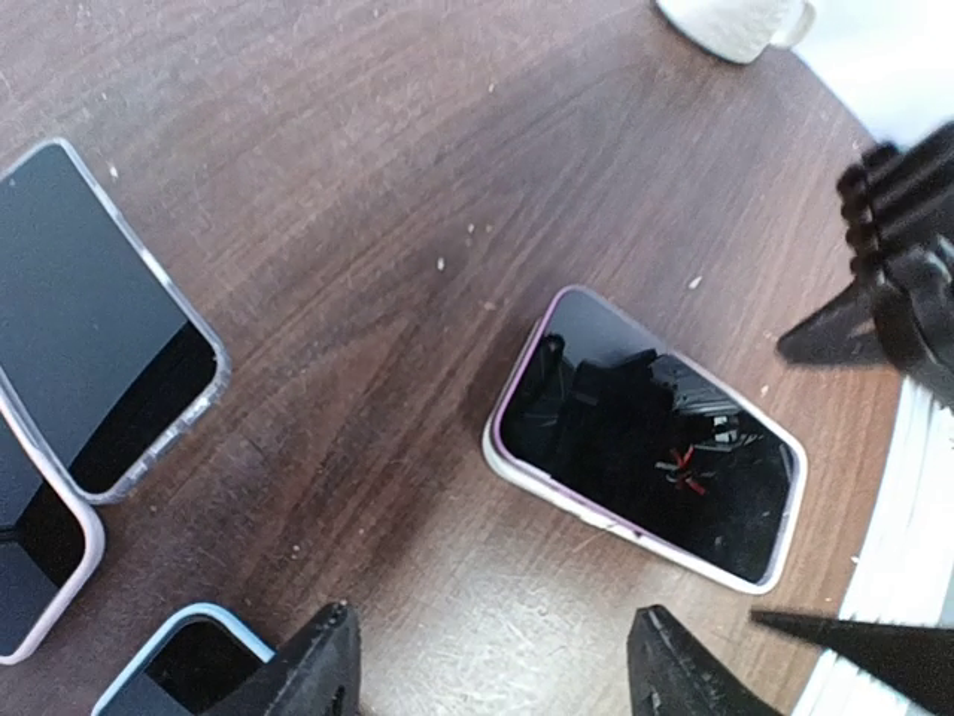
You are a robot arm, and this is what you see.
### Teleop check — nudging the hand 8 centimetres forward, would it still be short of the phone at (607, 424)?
Yes.

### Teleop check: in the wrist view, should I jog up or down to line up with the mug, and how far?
20.0 centimetres up.

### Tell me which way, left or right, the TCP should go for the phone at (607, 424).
Right.

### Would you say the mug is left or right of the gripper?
Right.

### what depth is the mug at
27.6 centimetres.

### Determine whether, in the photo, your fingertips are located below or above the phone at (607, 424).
Below.

